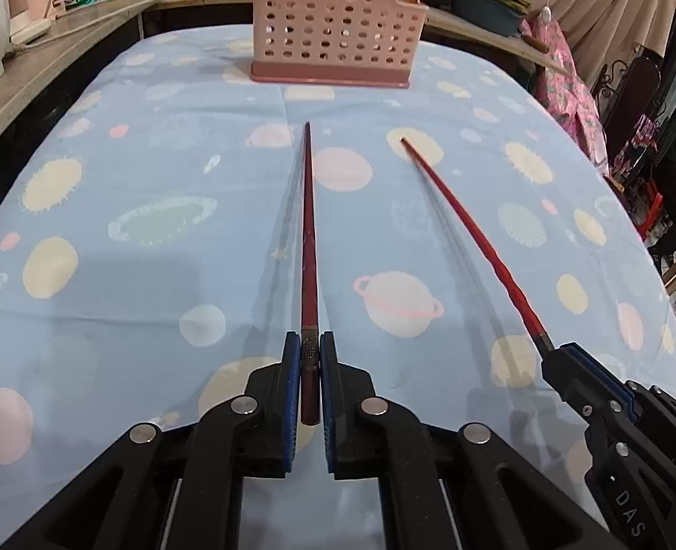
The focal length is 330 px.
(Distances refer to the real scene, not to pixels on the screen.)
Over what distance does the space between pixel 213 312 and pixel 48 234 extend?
0.143 m

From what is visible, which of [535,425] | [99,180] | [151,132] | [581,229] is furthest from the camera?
[581,229]

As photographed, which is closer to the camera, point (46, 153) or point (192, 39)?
point (46, 153)

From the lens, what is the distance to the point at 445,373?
0.165m

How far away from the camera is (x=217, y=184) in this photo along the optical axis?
0.689 ft

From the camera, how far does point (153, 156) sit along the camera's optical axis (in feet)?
0.711

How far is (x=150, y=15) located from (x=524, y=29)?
46.85 inches

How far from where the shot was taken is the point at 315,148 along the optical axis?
245mm

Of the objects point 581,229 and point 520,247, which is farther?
point 581,229

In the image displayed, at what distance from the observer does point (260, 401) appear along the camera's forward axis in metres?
0.080

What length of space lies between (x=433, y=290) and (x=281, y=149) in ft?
0.503

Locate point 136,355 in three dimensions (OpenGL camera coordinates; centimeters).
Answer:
(-10.0, -4.3, -14.2)

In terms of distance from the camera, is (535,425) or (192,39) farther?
(192,39)

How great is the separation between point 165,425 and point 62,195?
19.3cm

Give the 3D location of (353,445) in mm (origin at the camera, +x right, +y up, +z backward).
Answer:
(4, -39, -69)

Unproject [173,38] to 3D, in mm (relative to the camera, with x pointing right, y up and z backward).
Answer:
(-253, 371, -374)

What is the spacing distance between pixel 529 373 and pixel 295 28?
1.144 ft

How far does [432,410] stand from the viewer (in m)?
0.153

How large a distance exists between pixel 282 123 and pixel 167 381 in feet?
0.719

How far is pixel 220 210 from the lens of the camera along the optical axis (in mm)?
198

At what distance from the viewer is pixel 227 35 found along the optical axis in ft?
1.261

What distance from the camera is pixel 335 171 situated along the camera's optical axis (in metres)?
0.234

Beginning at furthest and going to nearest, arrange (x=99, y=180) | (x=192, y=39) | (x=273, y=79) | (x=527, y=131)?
(x=192, y=39), (x=527, y=131), (x=273, y=79), (x=99, y=180)
